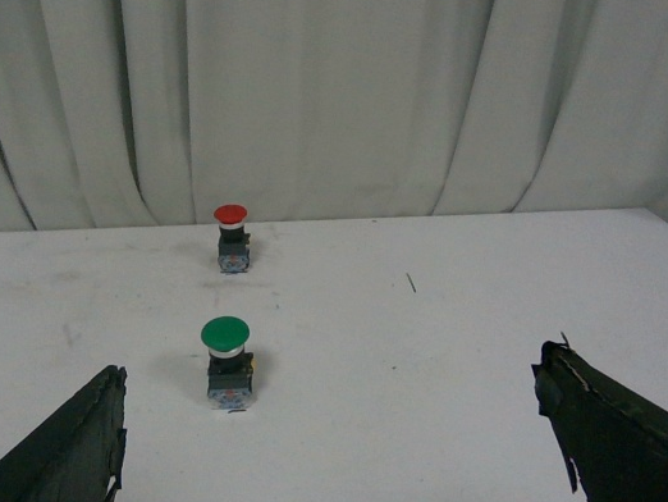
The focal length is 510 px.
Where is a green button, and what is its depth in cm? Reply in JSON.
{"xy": [225, 333], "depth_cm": 39.7}
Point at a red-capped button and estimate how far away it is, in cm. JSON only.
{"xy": [228, 214], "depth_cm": 58.2}
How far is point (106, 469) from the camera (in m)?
0.089
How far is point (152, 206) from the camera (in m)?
0.696
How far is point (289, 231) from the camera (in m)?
0.691
